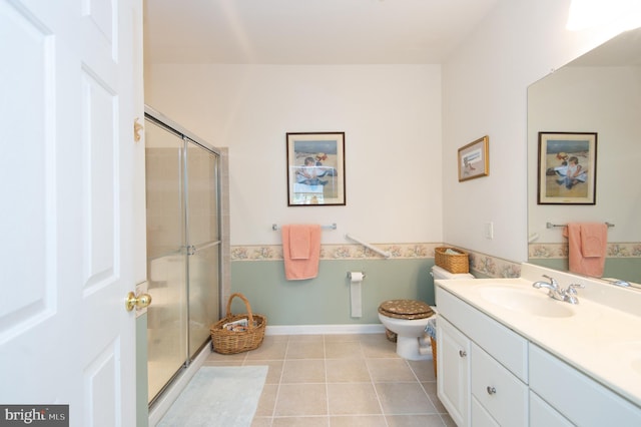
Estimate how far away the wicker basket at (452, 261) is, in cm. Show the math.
Endpoints: (434, 259), (469, 259)
Physical span: about 27.8 cm
Span in pixels = 469 - 434 = 35 px
Focal length: about 270 px
Distance from the camera = focal length * physical span / span in pixels = 270 * 27.8 / 35 = 214.5 cm
